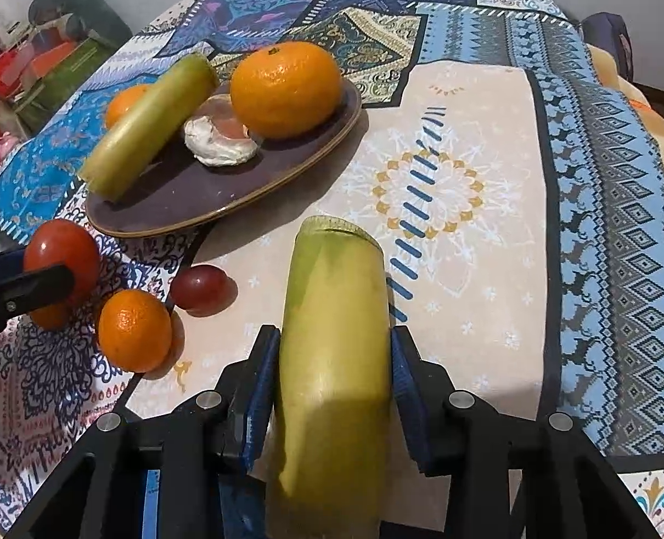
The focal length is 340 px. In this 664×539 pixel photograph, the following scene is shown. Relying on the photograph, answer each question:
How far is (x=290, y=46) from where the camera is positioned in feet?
0.532

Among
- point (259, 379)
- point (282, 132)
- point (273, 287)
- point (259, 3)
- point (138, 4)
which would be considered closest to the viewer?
point (259, 379)

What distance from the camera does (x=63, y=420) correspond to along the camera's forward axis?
0.414 ft

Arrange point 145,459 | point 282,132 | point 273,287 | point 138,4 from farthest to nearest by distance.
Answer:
point 138,4 > point 282,132 > point 273,287 > point 145,459

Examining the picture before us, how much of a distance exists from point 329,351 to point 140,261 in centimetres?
13.8

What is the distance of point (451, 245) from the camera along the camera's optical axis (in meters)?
0.140

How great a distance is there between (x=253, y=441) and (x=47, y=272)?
132 millimetres

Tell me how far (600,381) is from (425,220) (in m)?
0.105

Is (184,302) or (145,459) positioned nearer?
(145,459)

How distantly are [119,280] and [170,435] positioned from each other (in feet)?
0.473

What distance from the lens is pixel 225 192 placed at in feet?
0.566

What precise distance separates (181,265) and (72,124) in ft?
0.981

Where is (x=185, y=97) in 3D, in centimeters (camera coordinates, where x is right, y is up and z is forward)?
(-9.0, 10.5, 17.5)

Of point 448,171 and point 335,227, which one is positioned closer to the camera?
point 335,227

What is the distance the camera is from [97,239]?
0.624 ft

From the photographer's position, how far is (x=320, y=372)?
9.2 cm

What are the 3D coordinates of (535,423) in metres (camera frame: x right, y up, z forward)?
(0.050, -0.039, 0.067)

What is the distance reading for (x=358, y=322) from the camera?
0.329 feet

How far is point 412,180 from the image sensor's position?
0.533ft

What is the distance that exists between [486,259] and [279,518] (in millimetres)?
123

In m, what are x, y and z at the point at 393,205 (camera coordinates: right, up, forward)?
(0.029, 0.030, 0.158)

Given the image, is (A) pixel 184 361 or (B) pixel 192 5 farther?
(B) pixel 192 5

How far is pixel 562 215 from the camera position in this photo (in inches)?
5.15
